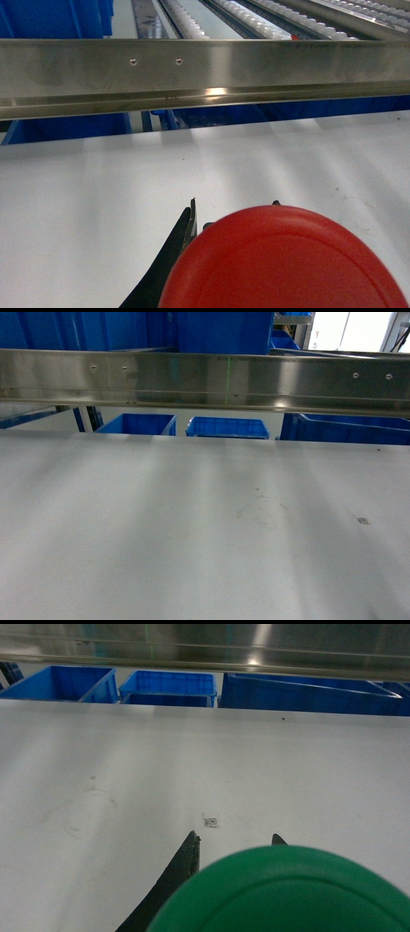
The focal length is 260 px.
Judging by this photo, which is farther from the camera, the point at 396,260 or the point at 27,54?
the point at 396,260

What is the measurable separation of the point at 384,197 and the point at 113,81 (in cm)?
45.7

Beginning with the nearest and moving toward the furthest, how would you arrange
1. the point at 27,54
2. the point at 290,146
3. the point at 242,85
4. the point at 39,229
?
the point at 27,54, the point at 39,229, the point at 242,85, the point at 290,146

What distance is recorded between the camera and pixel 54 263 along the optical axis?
0.30m

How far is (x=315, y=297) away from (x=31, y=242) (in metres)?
0.36

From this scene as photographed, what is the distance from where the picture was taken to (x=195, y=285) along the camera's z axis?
94 mm

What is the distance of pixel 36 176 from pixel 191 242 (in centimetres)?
39.0

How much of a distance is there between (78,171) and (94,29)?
0.20 meters

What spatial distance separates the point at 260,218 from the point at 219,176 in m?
0.34

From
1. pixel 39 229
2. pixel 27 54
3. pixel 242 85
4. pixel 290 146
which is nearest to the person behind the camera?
pixel 27 54

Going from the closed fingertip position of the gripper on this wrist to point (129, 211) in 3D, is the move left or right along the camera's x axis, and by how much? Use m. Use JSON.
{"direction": "left", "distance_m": 0.122}

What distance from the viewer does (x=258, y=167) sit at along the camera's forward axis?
0.44m

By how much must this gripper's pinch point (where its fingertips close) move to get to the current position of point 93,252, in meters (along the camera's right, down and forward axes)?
(-0.153, 0.091, 0.218)

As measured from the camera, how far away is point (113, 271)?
0.31m

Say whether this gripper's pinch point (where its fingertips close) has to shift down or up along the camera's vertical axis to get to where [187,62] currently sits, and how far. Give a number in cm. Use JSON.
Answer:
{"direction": "up", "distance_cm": 15.2}

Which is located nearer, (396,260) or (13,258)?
(13,258)

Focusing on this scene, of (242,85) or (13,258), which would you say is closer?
(13,258)

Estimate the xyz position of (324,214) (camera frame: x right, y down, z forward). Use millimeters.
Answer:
(174, 82, 395)

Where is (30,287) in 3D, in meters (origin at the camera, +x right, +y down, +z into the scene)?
(-0.200, 0.141, 0.287)

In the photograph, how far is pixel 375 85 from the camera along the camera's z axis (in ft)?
1.50

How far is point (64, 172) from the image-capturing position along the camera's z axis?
15.28 inches

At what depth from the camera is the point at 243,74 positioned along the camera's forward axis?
373 mm

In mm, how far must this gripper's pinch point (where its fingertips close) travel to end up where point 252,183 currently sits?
323

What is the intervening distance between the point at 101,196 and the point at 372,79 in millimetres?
482

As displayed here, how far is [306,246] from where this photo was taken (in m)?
0.07

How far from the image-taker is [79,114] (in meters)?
0.36

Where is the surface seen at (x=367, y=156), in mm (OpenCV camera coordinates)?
(301, -8, 492)
